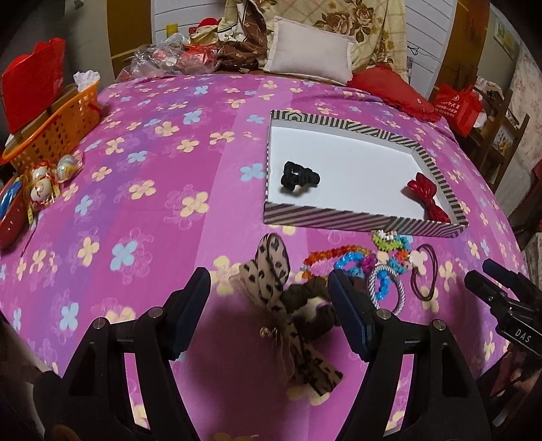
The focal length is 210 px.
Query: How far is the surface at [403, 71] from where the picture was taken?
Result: Approximately 70.7 centimeters.
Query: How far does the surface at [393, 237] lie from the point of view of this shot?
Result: Approximately 23.0 centimeters.
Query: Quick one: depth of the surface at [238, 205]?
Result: Approximately 24.8 centimeters.
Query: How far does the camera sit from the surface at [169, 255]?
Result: Approximately 20.0 centimeters.
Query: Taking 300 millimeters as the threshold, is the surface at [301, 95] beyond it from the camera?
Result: Yep.
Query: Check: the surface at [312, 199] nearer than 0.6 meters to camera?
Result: Yep.
